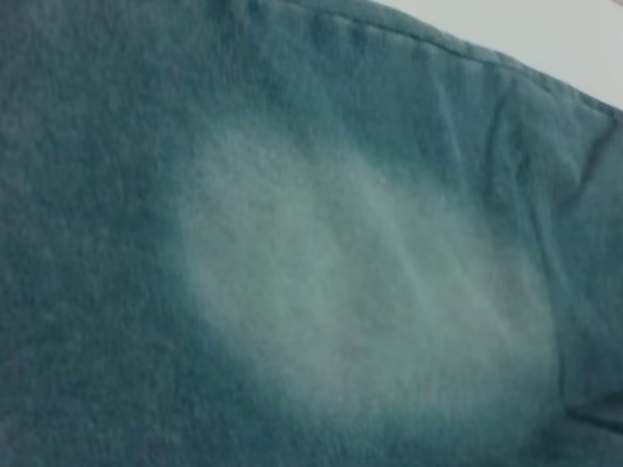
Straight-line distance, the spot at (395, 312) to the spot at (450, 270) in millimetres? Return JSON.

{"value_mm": 39}

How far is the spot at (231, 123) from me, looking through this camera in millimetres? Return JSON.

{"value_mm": 262}

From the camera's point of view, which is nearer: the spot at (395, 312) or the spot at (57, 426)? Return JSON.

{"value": "spot at (57, 426)"}

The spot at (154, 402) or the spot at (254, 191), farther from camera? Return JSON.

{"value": "spot at (254, 191)"}

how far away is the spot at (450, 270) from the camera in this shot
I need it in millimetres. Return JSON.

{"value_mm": 313}

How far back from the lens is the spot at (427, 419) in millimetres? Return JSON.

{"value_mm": 274}

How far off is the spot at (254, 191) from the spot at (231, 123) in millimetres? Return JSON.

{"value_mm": 22}

